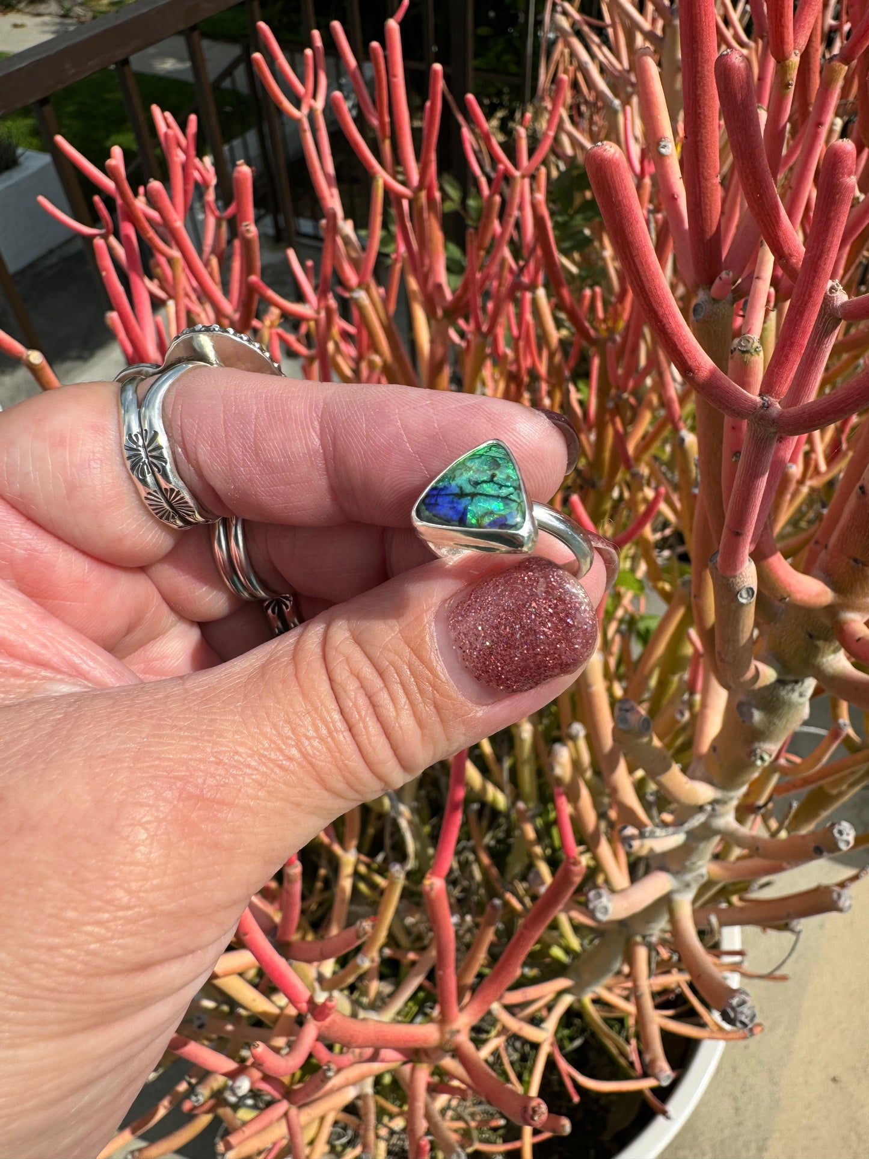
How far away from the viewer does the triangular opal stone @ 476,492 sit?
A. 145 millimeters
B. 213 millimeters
A
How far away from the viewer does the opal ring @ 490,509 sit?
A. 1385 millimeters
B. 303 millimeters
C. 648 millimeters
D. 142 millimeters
D
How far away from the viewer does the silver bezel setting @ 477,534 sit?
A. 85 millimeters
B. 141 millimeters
B
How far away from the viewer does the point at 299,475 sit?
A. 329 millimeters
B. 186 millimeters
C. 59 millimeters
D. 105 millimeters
B
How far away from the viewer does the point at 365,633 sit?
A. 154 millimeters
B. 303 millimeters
A
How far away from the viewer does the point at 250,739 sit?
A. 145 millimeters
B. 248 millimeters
A
